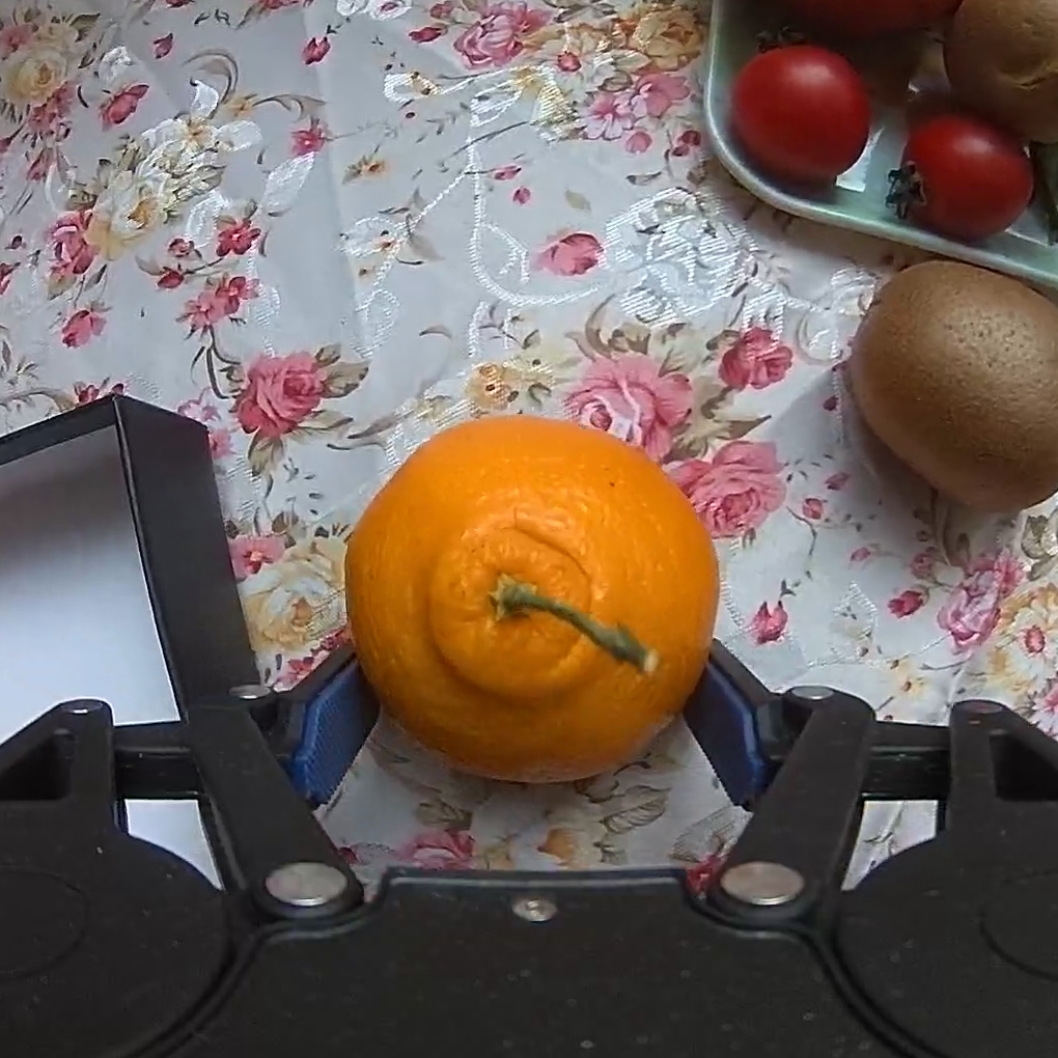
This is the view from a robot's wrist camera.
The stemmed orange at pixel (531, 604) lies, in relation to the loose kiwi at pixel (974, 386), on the left side of it in the image.
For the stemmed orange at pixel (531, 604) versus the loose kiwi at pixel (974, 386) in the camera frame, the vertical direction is down.
